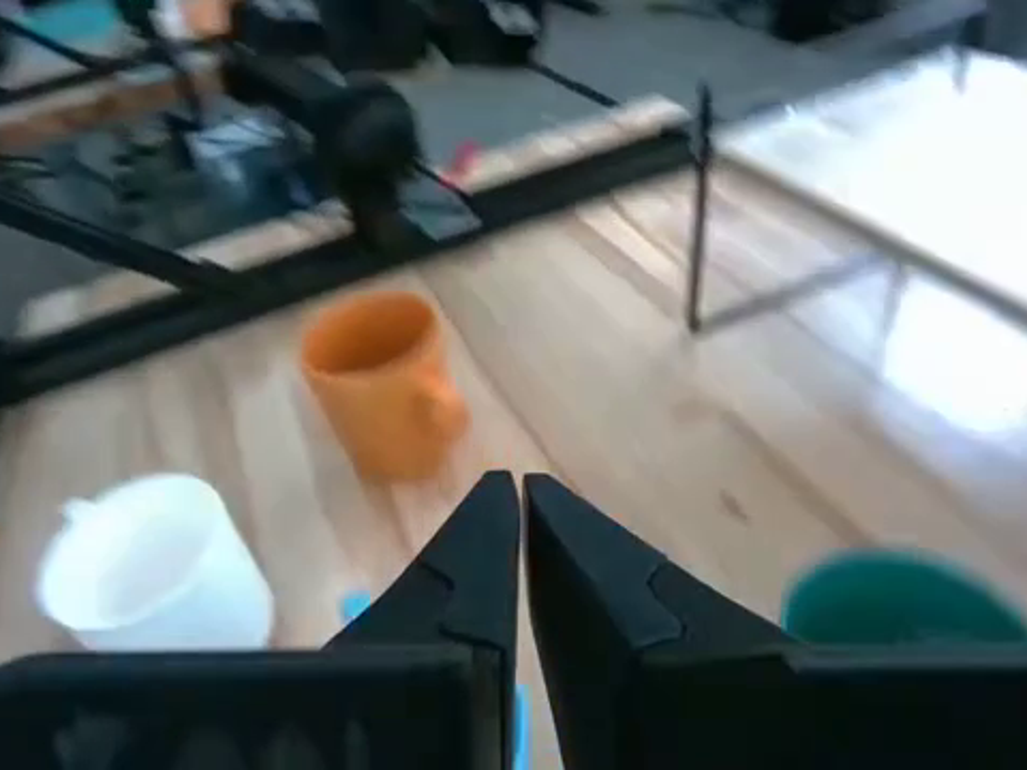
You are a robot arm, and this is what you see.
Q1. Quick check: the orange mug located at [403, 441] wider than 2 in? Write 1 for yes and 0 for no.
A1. 1

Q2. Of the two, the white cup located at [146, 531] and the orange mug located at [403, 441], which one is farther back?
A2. the orange mug

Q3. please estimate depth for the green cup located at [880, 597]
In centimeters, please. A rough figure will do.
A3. 25 cm

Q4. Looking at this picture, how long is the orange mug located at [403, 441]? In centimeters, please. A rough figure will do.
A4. 12 cm

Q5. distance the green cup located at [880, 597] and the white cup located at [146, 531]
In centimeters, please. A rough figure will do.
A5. 34 cm

